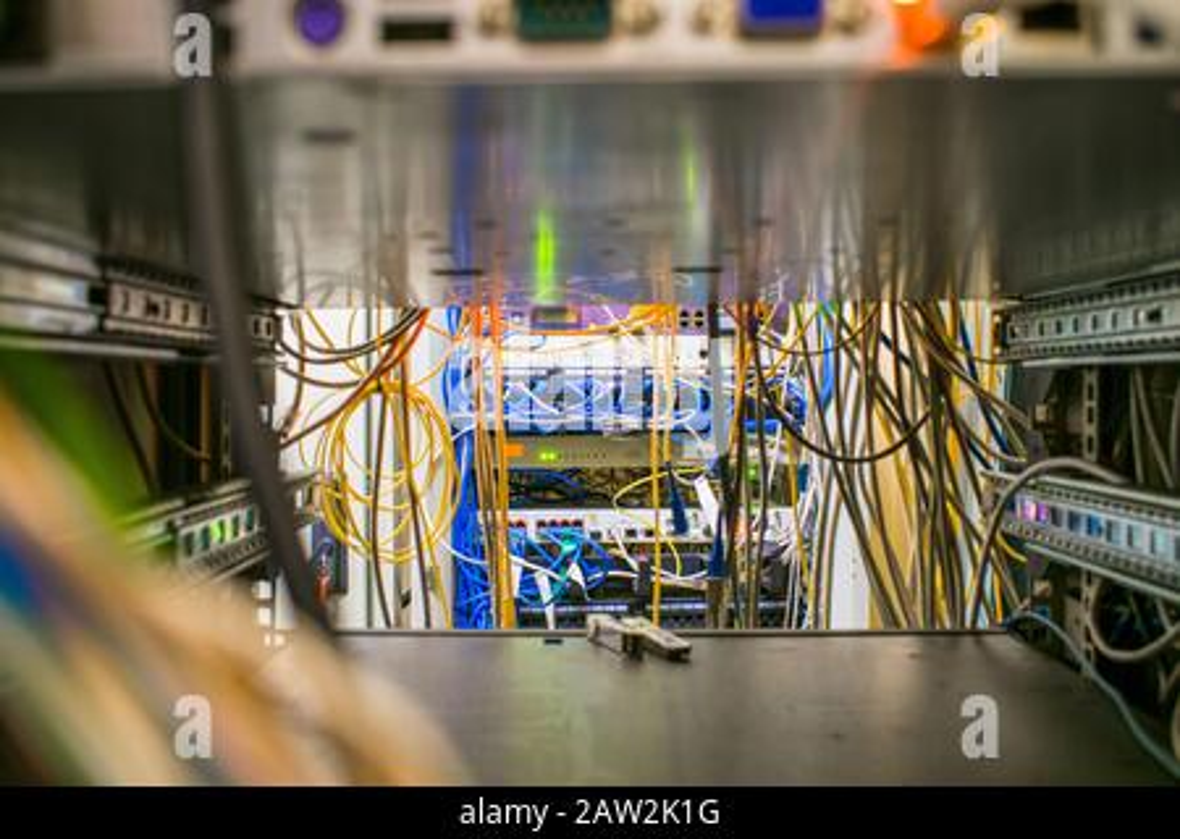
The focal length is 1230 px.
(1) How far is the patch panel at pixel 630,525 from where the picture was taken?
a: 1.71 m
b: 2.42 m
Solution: a
